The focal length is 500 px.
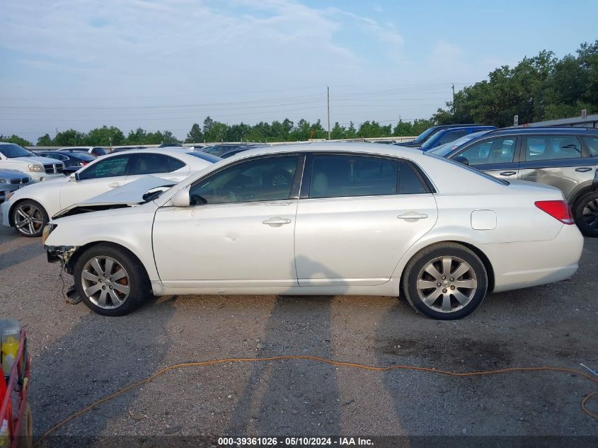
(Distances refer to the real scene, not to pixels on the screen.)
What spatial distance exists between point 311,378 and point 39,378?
2.07m

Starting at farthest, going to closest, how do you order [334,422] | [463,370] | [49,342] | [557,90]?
[557,90] > [49,342] > [463,370] > [334,422]

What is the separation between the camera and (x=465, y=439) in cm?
294

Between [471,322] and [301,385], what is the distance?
190cm

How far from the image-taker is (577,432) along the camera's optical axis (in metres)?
2.95

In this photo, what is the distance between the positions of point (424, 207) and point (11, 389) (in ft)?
11.3

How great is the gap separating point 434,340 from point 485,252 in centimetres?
93

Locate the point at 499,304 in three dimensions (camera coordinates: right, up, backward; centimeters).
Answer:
(204, -82, -506)

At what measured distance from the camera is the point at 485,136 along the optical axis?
8.51 meters

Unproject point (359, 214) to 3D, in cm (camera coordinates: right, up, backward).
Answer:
(54, 8, -451)

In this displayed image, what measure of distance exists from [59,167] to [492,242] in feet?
44.5

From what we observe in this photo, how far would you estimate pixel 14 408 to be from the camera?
2.32 m

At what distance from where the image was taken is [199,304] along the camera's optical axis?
5293 mm

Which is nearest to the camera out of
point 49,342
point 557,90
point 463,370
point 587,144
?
point 463,370

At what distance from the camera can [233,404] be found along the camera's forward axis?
3373 millimetres

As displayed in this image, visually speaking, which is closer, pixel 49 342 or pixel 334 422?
pixel 334 422

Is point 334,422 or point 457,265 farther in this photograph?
point 457,265

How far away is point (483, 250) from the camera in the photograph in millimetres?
4477

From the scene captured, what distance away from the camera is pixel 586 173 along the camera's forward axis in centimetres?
785

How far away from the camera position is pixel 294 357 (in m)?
4.00

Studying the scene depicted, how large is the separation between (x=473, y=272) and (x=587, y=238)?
14.9 feet

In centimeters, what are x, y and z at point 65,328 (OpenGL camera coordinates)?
(-222, -99, -475)

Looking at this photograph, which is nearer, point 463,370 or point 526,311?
point 463,370
